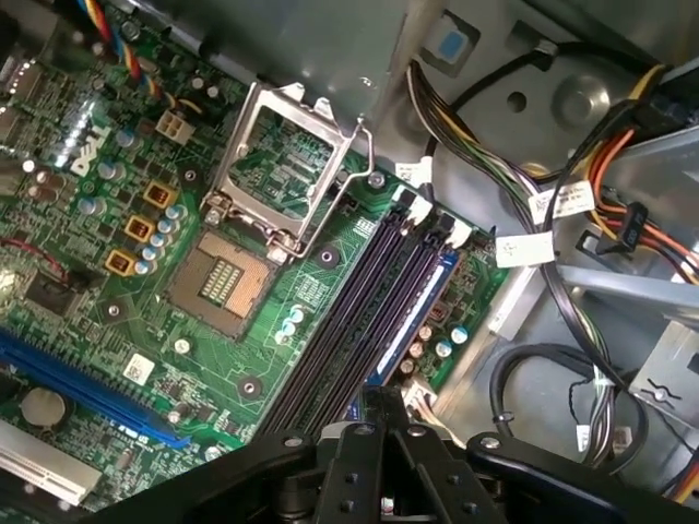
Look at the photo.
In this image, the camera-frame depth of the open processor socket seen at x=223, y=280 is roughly 20.7 cm.
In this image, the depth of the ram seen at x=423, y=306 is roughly 18.5 cm.
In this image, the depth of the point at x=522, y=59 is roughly 21.0 cm.
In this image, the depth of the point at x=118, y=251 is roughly 19.9 cm.
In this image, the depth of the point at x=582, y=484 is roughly 8.8 cm.
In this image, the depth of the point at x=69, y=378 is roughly 19.9 cm.
